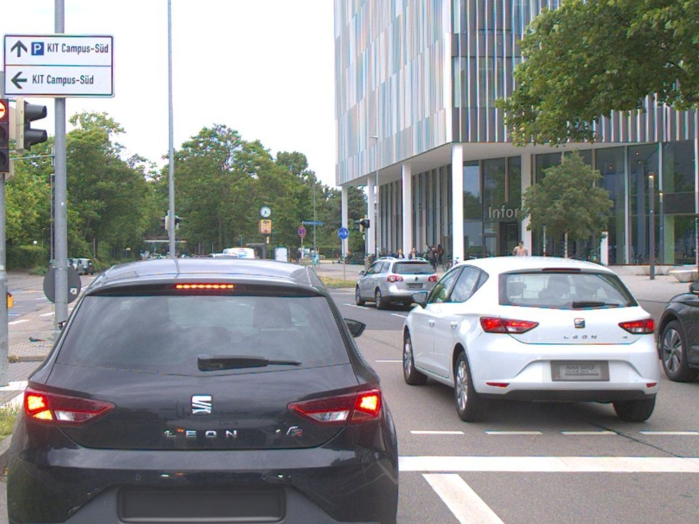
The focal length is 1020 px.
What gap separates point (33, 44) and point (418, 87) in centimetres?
5992

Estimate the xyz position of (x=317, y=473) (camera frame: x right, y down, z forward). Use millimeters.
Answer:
(-129, 802, 4059)

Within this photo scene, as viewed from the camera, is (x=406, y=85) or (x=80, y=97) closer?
(x=80, y=97)

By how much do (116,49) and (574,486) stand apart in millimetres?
11255

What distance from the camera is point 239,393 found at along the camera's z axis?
13.2 ft

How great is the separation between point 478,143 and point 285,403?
215 ft

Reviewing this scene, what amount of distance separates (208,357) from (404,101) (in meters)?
75.1

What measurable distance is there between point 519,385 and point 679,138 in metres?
64.4

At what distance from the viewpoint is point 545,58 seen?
22.6 meters

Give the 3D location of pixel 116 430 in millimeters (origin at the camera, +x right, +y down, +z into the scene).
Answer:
(-934, 646, 4034)

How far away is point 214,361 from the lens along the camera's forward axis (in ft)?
13.5

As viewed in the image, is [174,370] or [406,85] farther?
[406,85]

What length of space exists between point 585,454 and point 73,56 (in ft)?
35.4

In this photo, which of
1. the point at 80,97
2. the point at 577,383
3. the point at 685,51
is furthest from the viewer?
the point at 685,51

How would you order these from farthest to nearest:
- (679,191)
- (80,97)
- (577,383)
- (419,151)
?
(419,151) > (679,191) > (80,97) > (577,383)

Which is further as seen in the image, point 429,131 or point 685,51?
point 429,131

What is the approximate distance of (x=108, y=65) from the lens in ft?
51.4

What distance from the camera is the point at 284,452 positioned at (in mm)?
4015

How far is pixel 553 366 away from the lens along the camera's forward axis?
8268 millimetres

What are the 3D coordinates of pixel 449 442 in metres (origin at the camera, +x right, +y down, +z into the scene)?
(0.80, 1.39, 8.36)

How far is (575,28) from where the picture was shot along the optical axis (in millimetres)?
21730

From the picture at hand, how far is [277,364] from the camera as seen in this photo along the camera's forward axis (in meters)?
4.15

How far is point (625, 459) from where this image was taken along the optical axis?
774 cm
